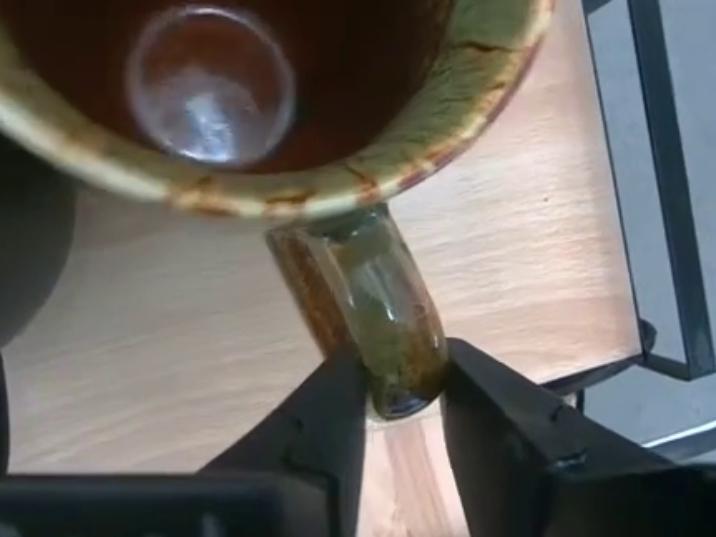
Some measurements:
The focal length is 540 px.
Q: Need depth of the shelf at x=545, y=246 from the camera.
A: Somewhere near 21.3 centimeters.
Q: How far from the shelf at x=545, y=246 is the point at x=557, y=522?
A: My estimate is 16.4 centimeters.
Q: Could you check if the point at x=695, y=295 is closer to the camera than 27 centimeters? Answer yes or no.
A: yes
